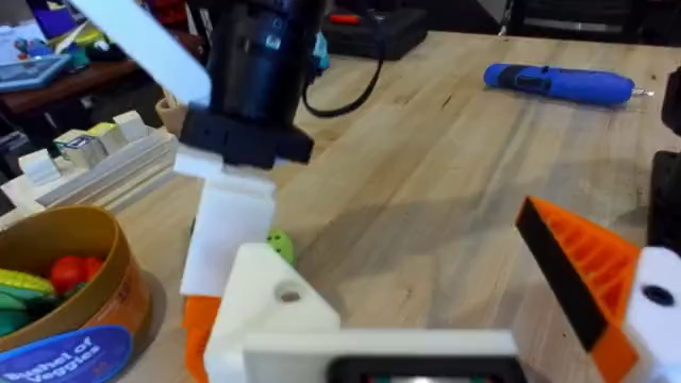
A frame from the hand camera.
**Question:** In this image, is the screwdriver at (590,86) narrower than 90 mm?
A: No B: Yes
**Answer:** B: Yes

**Question:** Guess how far the screwdriver at (590,86) is from the lens.
A: 115 mm B: 52 mm C: 549 mm D: 251 mm
**Answer:** C: 549 mm

